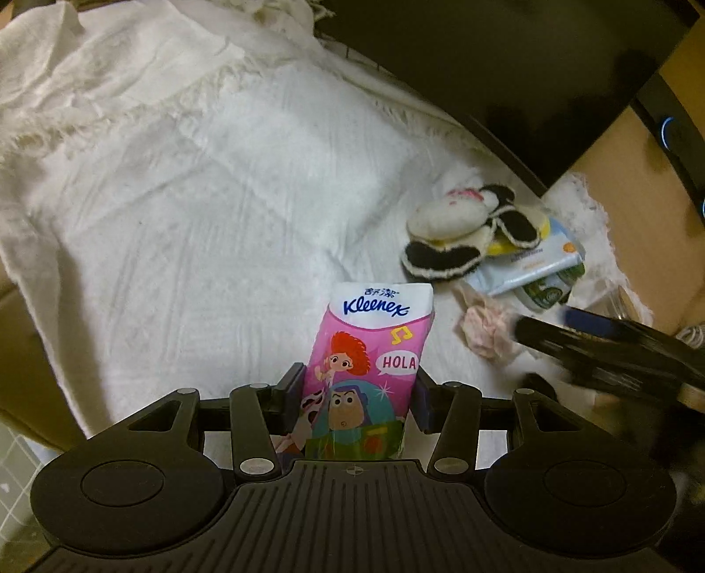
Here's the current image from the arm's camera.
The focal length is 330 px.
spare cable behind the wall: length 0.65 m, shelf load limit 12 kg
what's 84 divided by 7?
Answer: 84 divided by 7 is 12.
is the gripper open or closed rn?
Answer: It's partly open, with the pink pack between its fingers.
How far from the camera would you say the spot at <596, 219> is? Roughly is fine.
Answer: 17 in
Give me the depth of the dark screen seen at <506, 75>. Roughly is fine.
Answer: 12 in
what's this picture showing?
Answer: A black two-finger gripper at a pink Kleenex pack over a white cloth, with assorted small items and a dark screen behind.
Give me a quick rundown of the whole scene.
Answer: A wrist-camera view looks down on a surface covered with white fringed cloth, with a pink Kleenex pack at the black gripper. Behind it are a black-and-white soft item, some packets and a crumpled pale pink piece. A dark screen sits at the top, and another dark, blurry object is on the right.
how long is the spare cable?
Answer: The spare cable is 0.65 m long.
